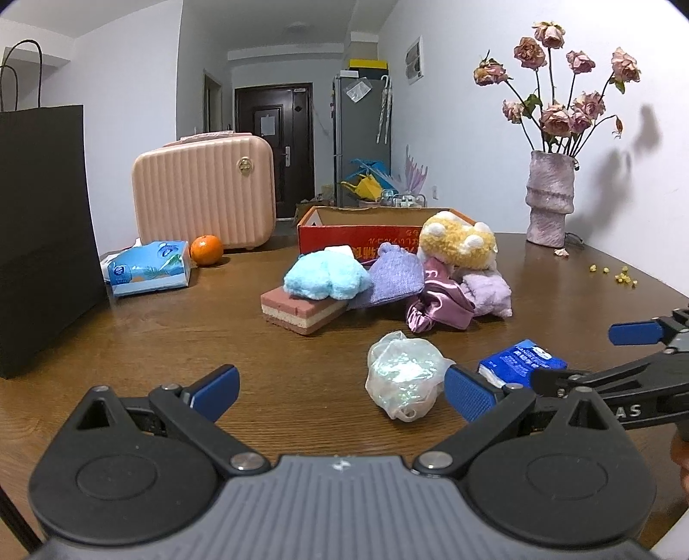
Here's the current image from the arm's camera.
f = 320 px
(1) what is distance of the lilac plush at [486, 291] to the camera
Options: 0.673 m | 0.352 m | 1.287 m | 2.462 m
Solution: 0.352 m
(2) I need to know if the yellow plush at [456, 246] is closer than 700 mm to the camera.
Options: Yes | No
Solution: Yes
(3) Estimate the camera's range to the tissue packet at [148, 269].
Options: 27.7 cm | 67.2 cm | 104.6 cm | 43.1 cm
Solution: 43.1 cm
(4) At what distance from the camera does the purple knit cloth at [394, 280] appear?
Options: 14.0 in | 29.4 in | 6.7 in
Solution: 14.0 in
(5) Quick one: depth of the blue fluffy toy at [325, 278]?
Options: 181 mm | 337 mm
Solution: 337 mm
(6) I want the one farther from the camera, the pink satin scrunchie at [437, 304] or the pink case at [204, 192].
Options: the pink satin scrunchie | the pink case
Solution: the pink case
